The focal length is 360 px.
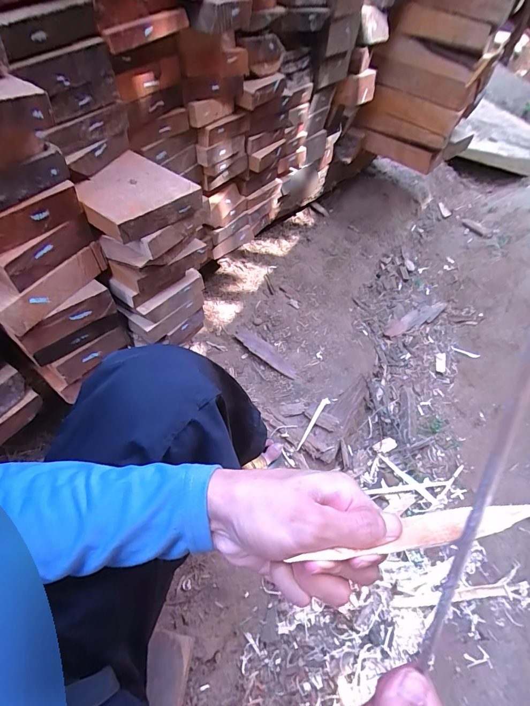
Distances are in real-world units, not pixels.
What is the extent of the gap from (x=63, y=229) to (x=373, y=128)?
3.447 feet

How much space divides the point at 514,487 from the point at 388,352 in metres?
0.440

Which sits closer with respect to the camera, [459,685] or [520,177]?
[459,685]

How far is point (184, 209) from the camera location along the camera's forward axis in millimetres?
468

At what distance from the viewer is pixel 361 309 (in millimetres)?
1142

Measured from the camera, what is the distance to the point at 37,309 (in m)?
0.431

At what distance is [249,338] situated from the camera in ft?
3.110

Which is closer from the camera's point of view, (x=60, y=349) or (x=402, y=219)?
(x=60, y=349)

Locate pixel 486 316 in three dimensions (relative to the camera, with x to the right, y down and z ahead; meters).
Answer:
(0.697, -0.114, 1.135)

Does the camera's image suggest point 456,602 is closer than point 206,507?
No

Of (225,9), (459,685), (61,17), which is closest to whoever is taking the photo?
(61,17)

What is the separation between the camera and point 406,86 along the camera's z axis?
40.66 inches

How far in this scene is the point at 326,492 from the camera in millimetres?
229

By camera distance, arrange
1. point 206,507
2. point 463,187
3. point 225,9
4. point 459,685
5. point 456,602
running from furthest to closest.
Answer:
1. point 463,187
2. point 456,602
3. point 459,685
4. point 225,9
5. point 206,507

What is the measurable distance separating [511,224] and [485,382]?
764 mm

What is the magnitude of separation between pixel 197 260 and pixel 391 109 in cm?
93.1

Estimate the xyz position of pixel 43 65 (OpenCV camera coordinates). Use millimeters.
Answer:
(-224, -290, 363)

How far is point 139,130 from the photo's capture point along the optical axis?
0.517 meters

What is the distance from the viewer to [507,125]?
1.735m

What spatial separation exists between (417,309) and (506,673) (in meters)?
0.897

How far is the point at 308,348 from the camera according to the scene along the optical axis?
97.2 centimetres

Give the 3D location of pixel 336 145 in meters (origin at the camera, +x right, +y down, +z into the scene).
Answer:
(0.217, -0.629, 1.092)

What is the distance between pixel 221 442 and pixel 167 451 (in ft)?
0.162
